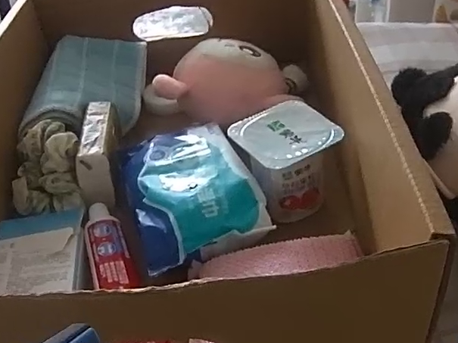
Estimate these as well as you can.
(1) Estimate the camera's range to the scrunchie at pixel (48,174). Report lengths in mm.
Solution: The camera is 389 millimeters from the scrunchie at pixel (48,174).
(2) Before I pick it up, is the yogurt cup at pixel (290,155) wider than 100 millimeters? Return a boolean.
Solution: False
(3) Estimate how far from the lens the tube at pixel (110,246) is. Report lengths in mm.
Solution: Somewhere near 354 millimeters.
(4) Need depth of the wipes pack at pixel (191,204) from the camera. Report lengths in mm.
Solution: Close to 343 millimeters.
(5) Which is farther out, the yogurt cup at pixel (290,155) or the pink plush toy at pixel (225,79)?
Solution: I'd go with the pink plush toy.
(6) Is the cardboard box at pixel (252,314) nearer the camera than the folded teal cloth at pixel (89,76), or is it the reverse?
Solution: It's the cardboard box.
